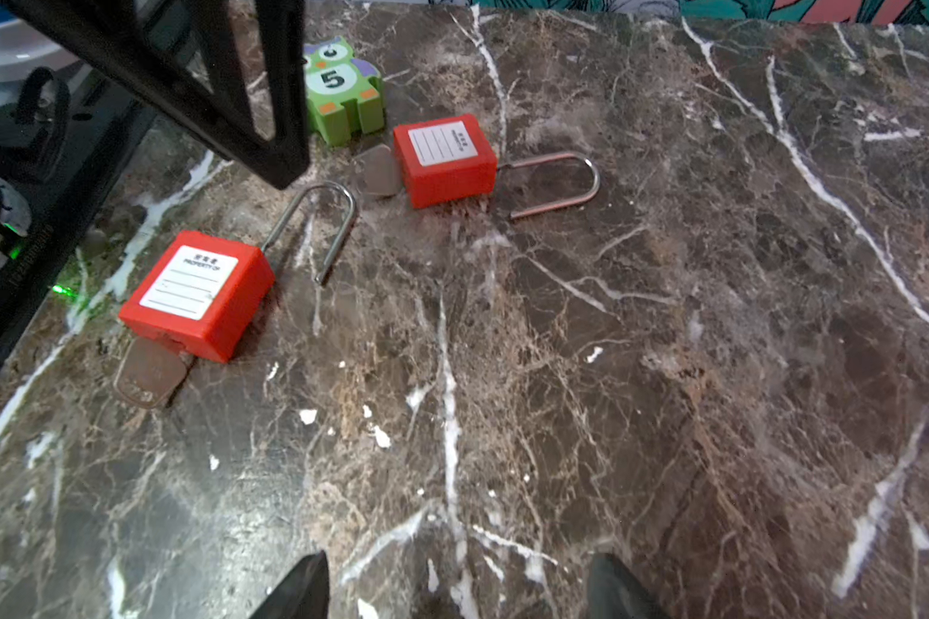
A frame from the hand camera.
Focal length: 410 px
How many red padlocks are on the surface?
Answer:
There are two red padlocks.
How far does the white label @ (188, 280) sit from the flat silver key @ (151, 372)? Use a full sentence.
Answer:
In the real scene, the flat silver key @ (151, 372) and the white label @ (188, 280) are separated by 3.8 centimeters, point to point.
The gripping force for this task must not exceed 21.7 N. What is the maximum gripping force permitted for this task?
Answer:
21.7 N
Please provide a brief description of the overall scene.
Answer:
Red padlocks with white labels and metal shackles rest on a dark, veined marble-patterned surface, with keys at their bases. A green toy-like block marked with a number stands near the back. Dark parts, apparently belonging to a gripper, intrude at the edges of the view.
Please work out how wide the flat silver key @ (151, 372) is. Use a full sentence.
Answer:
The flat silver key @ (151, 372) is approximately 2.7 centimeters in width.
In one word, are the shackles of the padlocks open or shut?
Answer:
Open
